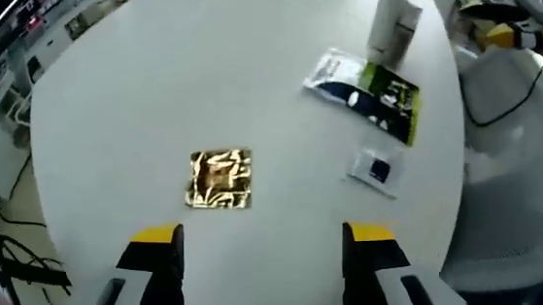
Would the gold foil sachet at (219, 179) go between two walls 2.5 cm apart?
no

